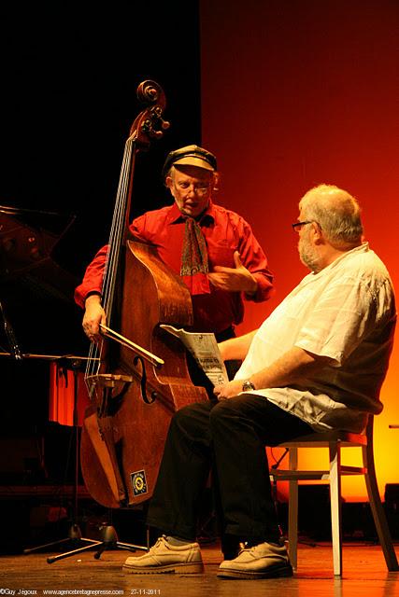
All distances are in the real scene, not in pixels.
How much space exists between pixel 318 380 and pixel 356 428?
0.26 meters

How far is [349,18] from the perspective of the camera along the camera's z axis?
11023 millimetres

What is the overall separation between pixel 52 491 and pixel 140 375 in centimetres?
329

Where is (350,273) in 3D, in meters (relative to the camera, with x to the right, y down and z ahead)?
(0.46, -0.07, 5.29)

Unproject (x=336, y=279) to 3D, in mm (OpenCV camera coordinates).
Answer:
(418, -58, 5320)

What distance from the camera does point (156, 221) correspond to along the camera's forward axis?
23.0 ft

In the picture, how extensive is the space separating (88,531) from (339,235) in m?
4.76

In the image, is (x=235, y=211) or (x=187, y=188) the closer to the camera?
(x=187, y=188)

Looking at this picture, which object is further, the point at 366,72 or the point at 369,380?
the point at 366,72

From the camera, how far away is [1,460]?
34.7 feet

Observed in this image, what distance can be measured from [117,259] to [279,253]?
15.9 ft

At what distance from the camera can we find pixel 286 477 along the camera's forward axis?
5.60 metres

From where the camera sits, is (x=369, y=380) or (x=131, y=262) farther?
(x=131, y=262)

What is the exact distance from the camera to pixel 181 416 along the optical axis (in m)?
5.46

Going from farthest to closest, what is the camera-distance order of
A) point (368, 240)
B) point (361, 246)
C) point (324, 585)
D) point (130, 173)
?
point (368, 240) → point (130, 173) → point (361, 246) → point (324, 585)

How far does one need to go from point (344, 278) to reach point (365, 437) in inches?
27.8

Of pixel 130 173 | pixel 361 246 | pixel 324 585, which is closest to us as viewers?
pixel 324 585

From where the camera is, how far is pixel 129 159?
21.9 ft

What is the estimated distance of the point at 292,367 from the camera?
5.12 meters

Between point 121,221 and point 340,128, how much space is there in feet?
15.4

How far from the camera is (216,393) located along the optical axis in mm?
5535

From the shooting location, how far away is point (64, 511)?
10859mm

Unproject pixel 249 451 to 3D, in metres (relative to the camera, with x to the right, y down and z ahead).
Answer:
(0.14, 0.44, 5.05)
